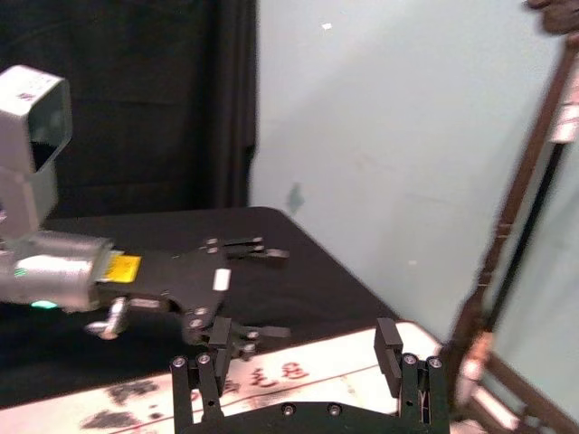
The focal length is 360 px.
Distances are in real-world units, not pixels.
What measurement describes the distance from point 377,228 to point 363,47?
0.267 meters

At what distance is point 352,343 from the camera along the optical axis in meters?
0.423

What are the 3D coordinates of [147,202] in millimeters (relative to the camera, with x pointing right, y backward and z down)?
(-347, -885, -35)

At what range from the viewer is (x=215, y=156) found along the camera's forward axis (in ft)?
2.894

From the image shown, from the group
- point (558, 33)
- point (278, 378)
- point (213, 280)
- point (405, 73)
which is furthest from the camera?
point (405, 73)

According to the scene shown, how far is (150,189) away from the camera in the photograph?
877mm

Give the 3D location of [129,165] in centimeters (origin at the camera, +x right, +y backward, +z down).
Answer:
(-36.8, -83.0, -12.2)

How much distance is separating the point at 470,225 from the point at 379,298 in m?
0.177

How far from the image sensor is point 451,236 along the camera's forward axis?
41.4cm

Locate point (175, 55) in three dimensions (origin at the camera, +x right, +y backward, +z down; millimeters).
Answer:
(-252, -796, -364)

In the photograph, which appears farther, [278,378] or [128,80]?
[128,80]

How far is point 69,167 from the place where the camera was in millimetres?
762

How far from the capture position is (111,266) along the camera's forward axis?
0.909 ft

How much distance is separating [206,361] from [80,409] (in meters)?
0.257

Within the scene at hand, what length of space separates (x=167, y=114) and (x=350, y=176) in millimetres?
496

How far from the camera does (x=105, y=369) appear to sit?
35.4 cm

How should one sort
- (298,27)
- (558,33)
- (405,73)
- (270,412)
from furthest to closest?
(298,27), (405,73), (558,33), (270,412)

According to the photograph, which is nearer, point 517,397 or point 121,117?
point 517,397

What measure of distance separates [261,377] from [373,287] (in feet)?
0.808

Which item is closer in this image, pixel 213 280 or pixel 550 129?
pixel 550 129

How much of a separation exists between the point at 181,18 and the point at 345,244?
611 mm

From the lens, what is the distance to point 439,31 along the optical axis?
406mm

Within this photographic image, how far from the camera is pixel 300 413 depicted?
0.333ft
